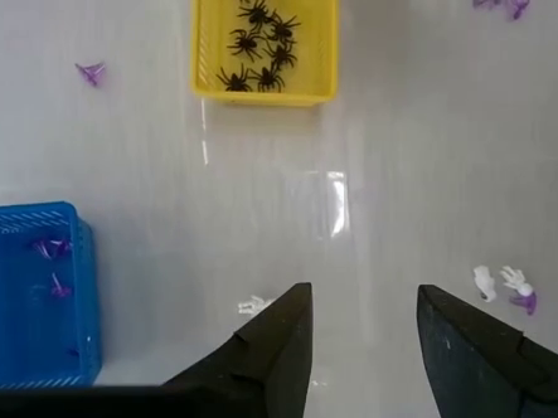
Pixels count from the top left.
> A vertical line starts at the photo's centre and slides sideways. To reach a side edge without ever crossing the blue basket at [11, 334], which way should it slide, right or left?
right
> If the camera pans right, will the blue basket at [11, 334] drift toward the middle of the frame?
no
